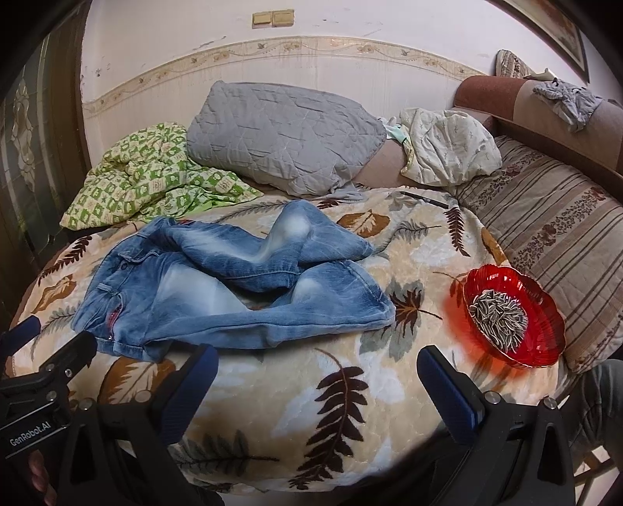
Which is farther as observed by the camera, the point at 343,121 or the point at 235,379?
the point at 343,121

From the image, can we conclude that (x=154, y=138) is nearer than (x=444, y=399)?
No

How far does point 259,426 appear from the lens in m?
0.191

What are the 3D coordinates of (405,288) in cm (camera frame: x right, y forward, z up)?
(14.8, 35.7, -5.4)

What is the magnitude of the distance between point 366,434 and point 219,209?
592mm

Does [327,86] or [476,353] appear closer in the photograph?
[476,353]

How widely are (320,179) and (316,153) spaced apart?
0.239ft

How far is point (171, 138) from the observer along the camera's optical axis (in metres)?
0.618

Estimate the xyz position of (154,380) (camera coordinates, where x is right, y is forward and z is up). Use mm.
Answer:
(-192, 213, -149)

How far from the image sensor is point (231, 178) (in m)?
0.620

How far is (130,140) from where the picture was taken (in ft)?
1.991

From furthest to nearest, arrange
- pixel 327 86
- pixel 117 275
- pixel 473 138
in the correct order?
pixel 327 86 > pixel 473 138 > pixel 117 275

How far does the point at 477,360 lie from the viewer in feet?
0.771

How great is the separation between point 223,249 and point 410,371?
0.329 meters

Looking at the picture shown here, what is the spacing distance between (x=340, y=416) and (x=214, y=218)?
0.507 meters

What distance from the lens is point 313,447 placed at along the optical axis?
0.578ft

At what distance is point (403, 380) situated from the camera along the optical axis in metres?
0.226

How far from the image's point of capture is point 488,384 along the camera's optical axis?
207 millimetres

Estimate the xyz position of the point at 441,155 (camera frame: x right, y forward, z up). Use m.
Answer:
(0.417, 0.656, 0.329)

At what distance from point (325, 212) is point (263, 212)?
5.86 inches

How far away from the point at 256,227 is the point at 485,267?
1.497 ft

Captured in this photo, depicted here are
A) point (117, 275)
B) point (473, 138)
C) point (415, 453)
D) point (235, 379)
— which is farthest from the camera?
point (473, 138)

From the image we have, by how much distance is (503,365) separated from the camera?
220 mm
